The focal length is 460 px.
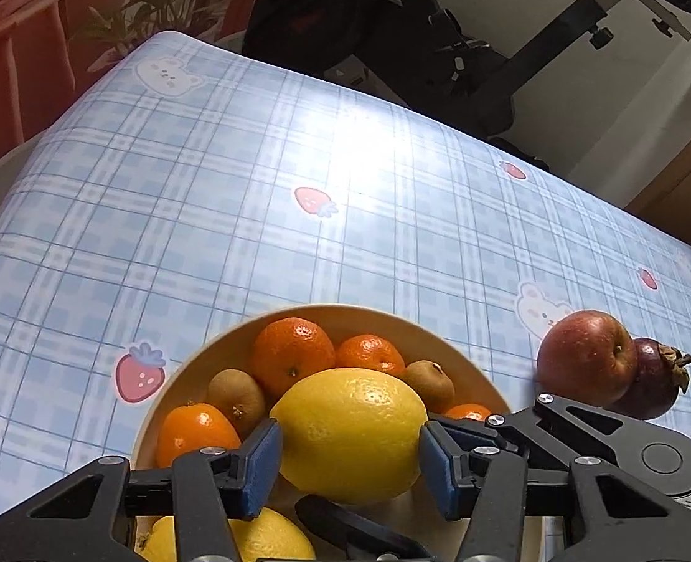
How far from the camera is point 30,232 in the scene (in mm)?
225

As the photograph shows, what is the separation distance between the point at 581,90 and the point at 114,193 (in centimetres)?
123.7

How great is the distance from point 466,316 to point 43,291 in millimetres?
255

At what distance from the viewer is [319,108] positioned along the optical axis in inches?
14.71

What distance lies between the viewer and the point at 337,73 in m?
1.172

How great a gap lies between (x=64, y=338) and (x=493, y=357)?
0.827ft

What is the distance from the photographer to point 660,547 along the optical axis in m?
0.052

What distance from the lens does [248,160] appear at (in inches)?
12.19

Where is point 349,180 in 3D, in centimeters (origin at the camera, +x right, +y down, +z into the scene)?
(0.3, -7.3, 33.1)

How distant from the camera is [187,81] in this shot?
0.343 m

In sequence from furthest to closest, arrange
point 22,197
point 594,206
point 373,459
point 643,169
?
1. point 643,169
2. point 594,206
3. point 22,197
4. point 373,459

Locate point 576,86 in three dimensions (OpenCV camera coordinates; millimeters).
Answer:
(631, -548, 1084)

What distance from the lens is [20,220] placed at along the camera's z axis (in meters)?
0.226

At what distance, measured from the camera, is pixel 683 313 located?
15.99 inches

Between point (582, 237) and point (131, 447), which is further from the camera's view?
point (582, 237)

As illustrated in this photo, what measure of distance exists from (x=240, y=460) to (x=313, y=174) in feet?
0.824

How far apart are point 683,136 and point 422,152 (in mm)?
601

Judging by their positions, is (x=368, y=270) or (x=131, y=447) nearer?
(x=131, y=447)

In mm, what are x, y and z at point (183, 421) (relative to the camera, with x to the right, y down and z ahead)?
(-62, 53, 164)

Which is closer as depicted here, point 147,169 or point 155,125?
point 147,169

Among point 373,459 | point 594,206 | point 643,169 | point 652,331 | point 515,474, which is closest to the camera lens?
point 515,474

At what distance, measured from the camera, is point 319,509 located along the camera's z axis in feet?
0.476

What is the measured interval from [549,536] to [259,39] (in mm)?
1208
